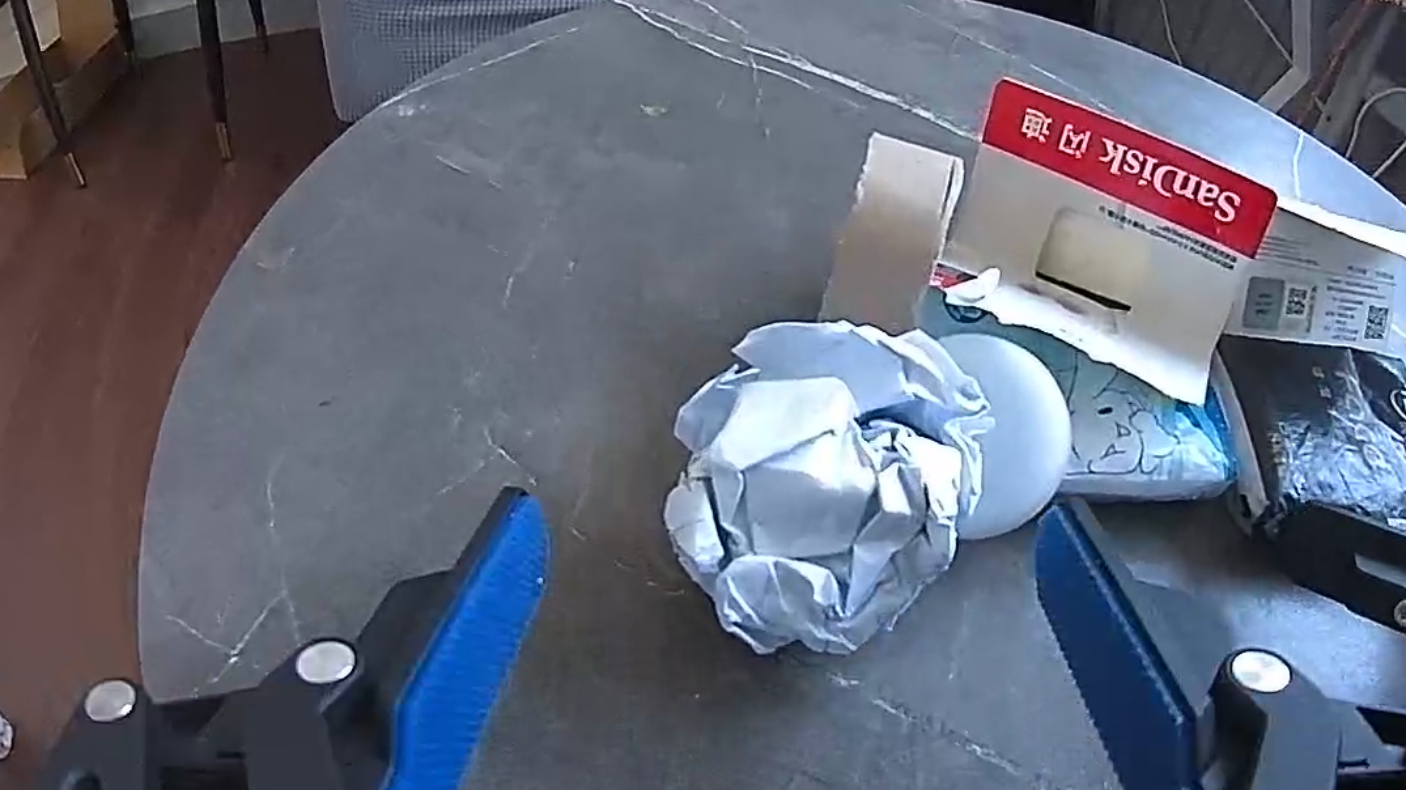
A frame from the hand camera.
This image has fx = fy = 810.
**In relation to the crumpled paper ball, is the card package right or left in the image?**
Right.

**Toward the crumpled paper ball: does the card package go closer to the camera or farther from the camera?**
Closer.

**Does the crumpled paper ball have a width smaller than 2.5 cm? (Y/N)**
N.

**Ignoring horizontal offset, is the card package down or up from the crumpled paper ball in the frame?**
Up.

